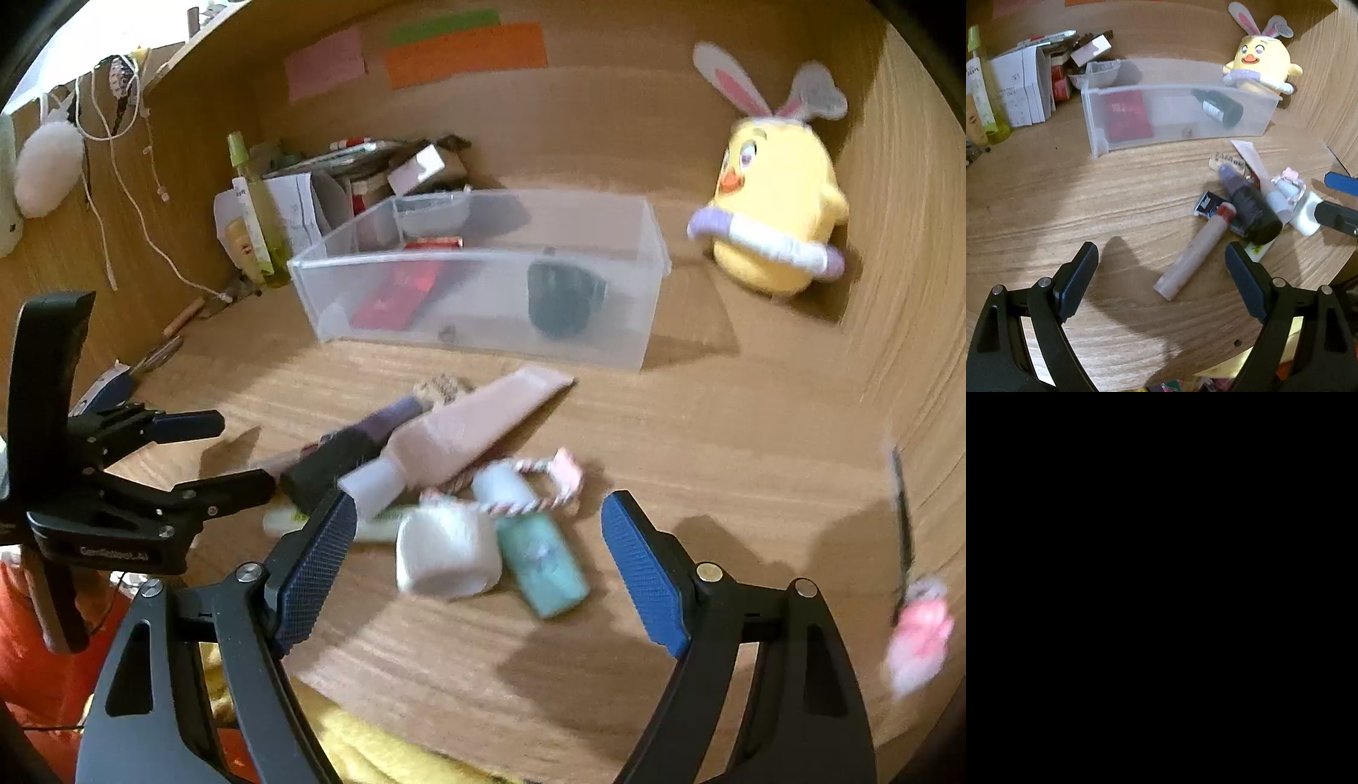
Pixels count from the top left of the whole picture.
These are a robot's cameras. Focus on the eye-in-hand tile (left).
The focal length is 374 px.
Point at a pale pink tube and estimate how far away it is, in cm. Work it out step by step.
Position in the image: (476, 421)
Edges: (441, 406), (473, 460)
Apparent span = sqrt((473 - 441)^2 + (460 - 406)^2) = 63 px
True span: about 3.2 cm
Depth = focal length * true span / apparent span = 374 * 3.2 / 63 = 19.0 cm
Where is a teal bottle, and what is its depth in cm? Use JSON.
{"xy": [547, 562], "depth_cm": 13.1}
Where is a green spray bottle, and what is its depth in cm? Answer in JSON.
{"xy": [256, 205], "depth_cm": 34.3}
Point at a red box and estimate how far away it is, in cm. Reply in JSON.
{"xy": [397, 295], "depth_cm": 24.0}
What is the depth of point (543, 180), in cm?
39.6
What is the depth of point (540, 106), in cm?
32.8
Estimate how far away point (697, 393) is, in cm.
20.0
